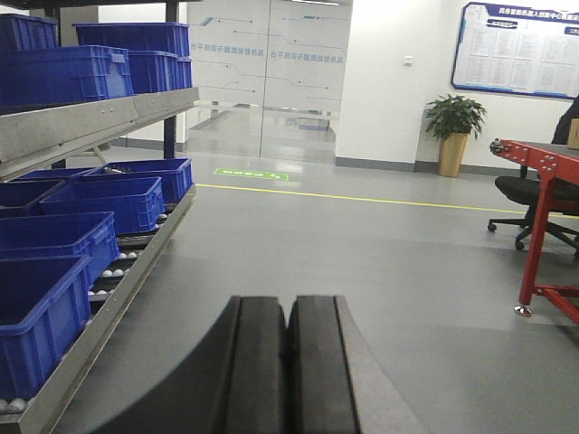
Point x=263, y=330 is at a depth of 9.8 cm.
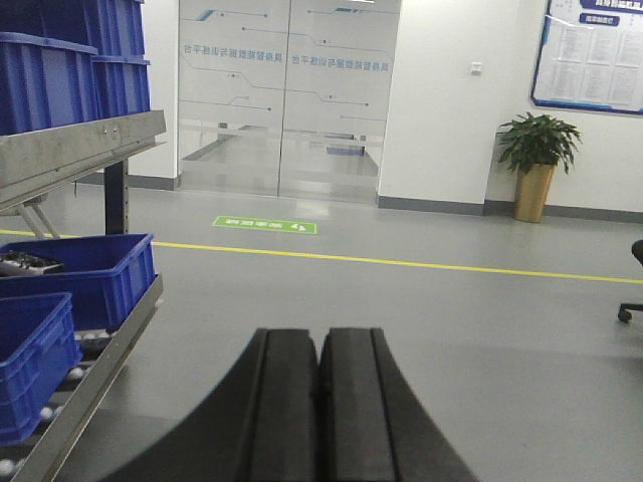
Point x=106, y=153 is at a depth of 110.7 cm.
